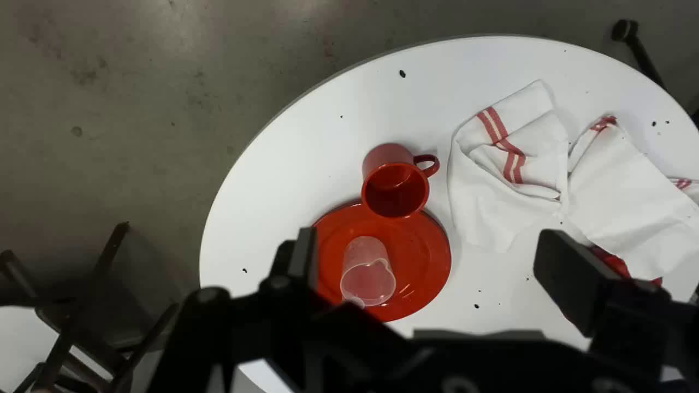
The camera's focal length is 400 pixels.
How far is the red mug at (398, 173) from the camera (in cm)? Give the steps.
Physical size ≈ 10.3 cm
Edge pixels: (385, 217), (406, 148)
Size in pixels = √((406 − 385)² + (217 − 148)²) = 72 px
Distance = focal length × physical size ÷ size in pixels = 400 × 10.3 ÷ 72 = 57.2 cm
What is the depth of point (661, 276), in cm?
66.2
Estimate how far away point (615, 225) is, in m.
0.639
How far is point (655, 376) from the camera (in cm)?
7.8
